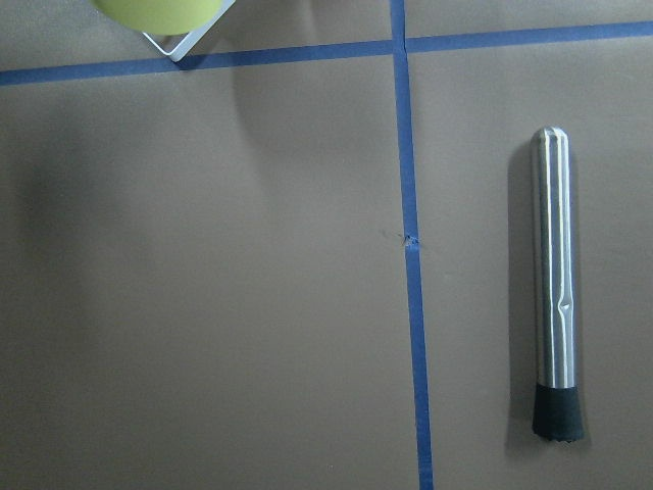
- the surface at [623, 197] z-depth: 13.1 inches.
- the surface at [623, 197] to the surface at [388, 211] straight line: 6.5 inches.
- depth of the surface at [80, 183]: 13.2 inches.
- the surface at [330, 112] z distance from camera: 13.0 inches.
